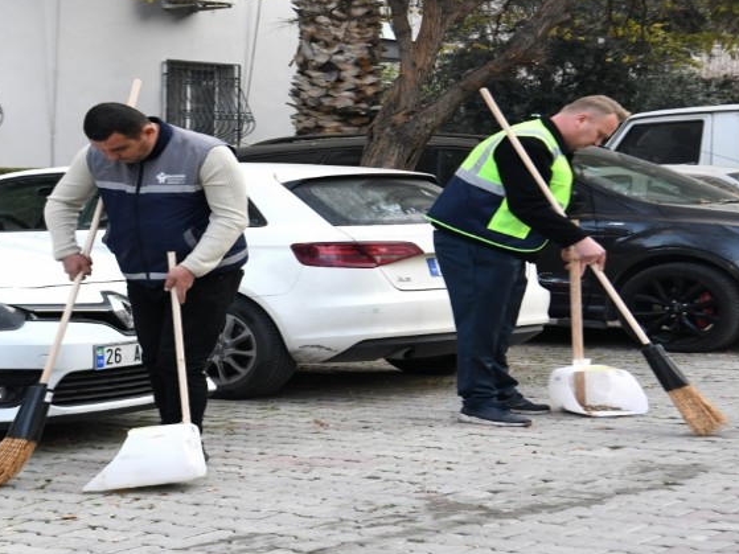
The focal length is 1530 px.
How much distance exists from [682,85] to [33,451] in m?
20.8

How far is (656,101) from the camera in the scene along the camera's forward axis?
25.7 m

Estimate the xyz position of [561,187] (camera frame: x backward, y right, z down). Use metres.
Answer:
(-7.88, 0.98, -0.46)

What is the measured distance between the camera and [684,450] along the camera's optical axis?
7034mm

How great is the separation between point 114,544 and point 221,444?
79.9 inches

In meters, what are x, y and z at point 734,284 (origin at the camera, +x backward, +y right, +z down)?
(-10.89, 2.58, 0.06)

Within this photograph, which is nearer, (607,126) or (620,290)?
(607,126)

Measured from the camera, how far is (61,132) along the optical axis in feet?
59.1

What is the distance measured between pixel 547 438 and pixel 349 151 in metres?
5.62

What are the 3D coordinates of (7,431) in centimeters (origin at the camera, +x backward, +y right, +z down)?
(-669, -159, 68)

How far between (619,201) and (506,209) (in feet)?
12.8

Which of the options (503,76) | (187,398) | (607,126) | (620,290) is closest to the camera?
(187,398)

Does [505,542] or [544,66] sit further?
[544,66]

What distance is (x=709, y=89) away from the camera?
27179 mm

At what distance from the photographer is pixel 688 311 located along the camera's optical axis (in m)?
11.1

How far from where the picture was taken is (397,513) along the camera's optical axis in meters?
5.75

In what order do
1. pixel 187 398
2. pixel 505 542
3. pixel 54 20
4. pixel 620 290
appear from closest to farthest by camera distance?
pixel 505 542
pixel 187 398
pixel 620 290
pixel 54 20

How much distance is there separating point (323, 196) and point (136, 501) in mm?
3156

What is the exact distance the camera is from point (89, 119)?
20.2 ft

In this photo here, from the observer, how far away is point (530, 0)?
20.9 metres

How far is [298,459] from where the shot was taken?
691 cm

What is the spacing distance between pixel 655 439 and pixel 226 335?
2.62 meters

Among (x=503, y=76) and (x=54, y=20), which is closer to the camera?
(x=503, y=76)
